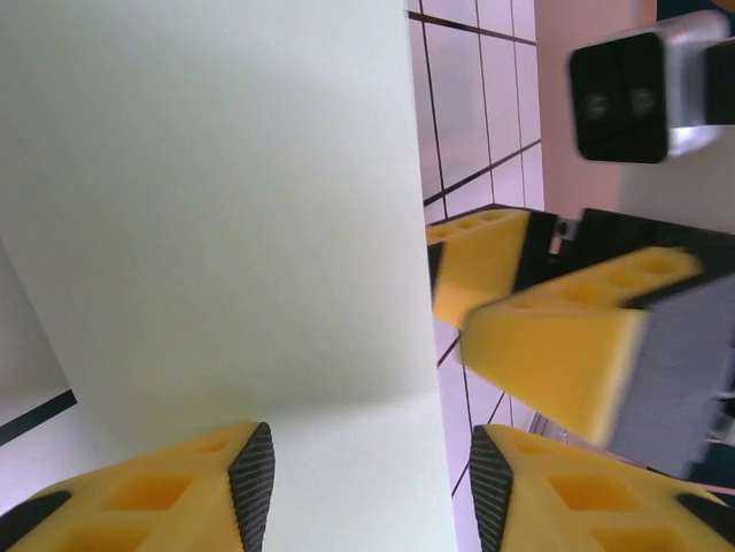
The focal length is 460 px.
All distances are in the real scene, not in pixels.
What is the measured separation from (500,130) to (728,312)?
305 millimetres

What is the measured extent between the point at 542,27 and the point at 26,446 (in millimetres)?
616

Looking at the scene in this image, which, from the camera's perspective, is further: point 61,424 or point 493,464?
point 61,424

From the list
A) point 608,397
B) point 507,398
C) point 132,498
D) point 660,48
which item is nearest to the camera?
point 132,498

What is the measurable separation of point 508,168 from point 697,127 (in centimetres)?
27.8

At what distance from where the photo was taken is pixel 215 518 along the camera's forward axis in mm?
63

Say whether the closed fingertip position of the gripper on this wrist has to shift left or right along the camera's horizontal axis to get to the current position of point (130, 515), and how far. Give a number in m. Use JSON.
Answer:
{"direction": "left", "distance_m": 0.032}

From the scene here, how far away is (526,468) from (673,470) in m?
0.08

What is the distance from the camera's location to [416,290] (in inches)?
3.50

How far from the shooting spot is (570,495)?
0.230ft

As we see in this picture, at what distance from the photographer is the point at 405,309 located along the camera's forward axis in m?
0.09

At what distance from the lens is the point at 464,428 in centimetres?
33.1

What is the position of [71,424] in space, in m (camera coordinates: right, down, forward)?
(-0.070, 0.035, 0.107)

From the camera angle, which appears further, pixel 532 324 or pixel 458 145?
pixel 458 145

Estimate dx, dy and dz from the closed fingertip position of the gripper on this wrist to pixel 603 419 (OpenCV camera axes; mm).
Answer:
(54, -1, 11)

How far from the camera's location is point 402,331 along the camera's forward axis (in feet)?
0.30

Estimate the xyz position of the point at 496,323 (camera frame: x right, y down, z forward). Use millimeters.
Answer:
(33, 11, 113)

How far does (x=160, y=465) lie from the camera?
7.2cm

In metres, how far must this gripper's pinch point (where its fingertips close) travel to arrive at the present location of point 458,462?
0.26

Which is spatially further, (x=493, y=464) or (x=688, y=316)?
(x=688, y=316)

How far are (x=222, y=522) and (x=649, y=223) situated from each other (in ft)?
0.51

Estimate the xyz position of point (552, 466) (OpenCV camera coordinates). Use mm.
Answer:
(30, 29, 71)

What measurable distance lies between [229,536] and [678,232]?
5.79 inches

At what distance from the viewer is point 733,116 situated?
131 mm

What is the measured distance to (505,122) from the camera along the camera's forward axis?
395 millimetres

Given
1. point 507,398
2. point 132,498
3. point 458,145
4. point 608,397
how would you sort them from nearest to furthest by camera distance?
1. point 132,498
2. point 608,397
3. point 458,145
4. point 507,398

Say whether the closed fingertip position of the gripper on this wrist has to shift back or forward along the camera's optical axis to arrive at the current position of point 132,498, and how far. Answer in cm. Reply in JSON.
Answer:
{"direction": "back", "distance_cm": 2.6}
